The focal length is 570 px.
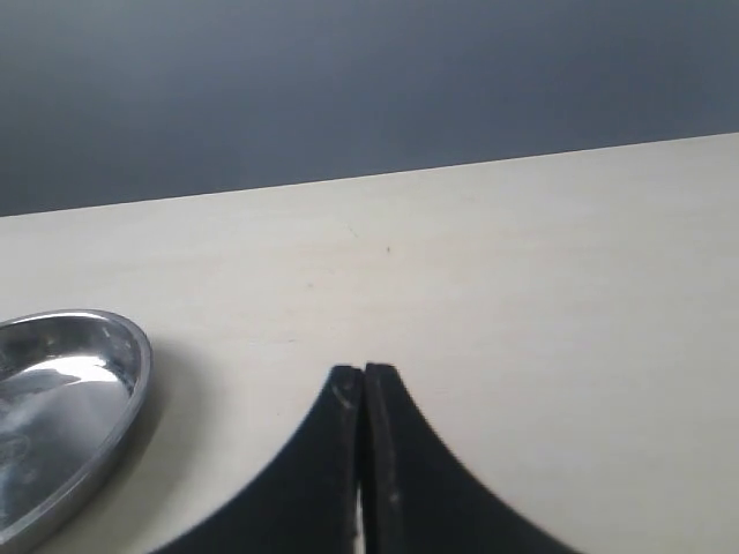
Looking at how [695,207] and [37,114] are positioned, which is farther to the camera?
[37,114]

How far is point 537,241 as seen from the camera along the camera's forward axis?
0.41 metres

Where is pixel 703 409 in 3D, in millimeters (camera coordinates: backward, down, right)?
(-263, 71, 153)

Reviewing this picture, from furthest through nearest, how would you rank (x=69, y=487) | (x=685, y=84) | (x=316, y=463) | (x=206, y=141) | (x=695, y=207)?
(x=206, y=141)
(x=685, y=84)
(x=695, y=207)
(x=69, y=487)
(x=316, y=463)

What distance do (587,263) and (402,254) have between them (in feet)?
0.42

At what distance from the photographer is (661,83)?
640 mm

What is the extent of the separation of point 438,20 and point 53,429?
0.54 m

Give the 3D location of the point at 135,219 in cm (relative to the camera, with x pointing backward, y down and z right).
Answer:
(-57.6, -3.5, -23.4)

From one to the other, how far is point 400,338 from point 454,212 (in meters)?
0.16

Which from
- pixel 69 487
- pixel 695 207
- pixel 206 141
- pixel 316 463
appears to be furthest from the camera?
pixel 206 141

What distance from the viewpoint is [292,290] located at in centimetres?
41.3

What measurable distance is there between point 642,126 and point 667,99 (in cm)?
3.9

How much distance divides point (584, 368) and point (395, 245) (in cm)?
18.1

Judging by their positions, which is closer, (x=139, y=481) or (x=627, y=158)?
(x=139, y=481)

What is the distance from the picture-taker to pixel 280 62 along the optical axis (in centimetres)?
68.9

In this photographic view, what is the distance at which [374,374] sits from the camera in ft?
0.36

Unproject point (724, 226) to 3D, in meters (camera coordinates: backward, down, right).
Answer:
(-0.382, -0.018, 0.237)

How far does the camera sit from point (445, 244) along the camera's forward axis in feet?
1.40

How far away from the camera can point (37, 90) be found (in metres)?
0.76

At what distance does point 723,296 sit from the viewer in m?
0.33

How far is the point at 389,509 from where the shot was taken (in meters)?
0.07

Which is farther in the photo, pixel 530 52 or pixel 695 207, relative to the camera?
pixel 530 52

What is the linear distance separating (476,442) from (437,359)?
0.207 ft
